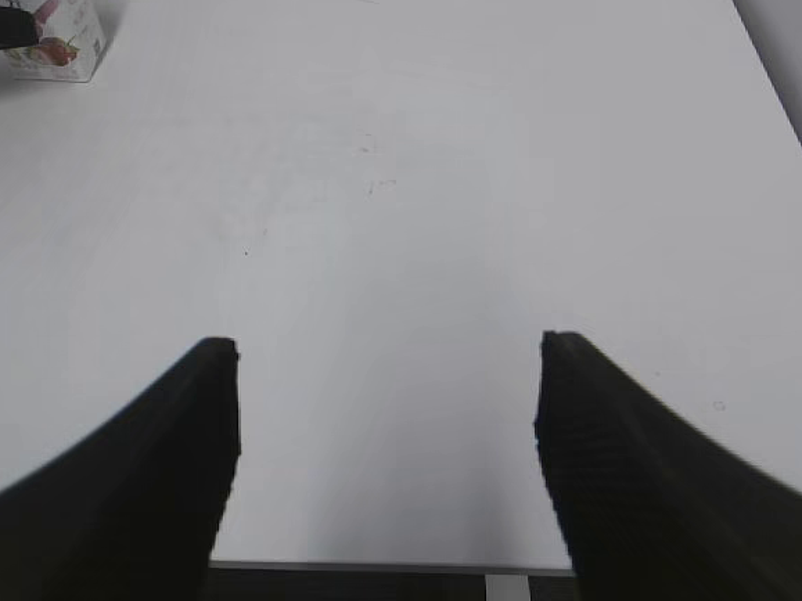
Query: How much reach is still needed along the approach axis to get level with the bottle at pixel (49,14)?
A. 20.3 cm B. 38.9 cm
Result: B.
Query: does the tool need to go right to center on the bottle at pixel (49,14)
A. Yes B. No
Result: B.
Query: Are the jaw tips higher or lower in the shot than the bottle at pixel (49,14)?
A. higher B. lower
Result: B.
